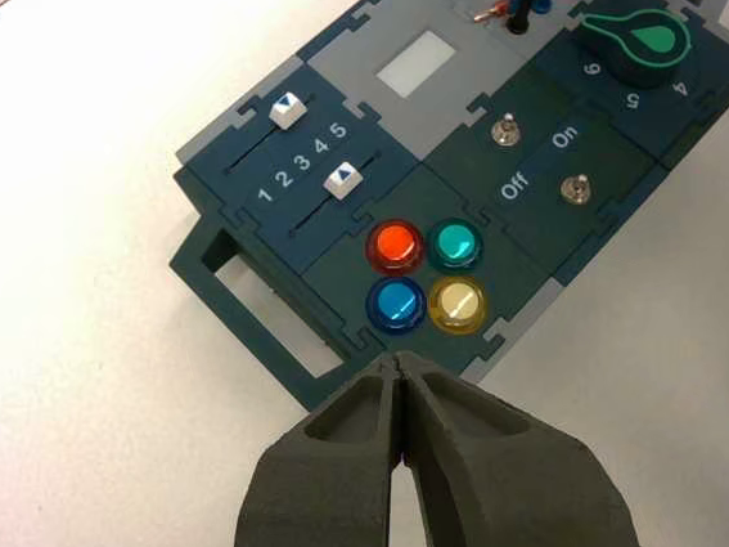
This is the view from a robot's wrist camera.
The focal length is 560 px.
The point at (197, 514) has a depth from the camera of 35.4 centimetres.
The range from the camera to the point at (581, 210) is 32.2 centimetres.
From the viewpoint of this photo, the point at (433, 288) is 30.6 centimetres away.
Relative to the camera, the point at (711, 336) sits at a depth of 38.8 centimetres.
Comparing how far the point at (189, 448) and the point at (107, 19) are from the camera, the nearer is the point at (189, 448).
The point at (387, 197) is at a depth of 32.3 centimetres.
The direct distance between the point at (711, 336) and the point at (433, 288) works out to 22.3 centimetres.
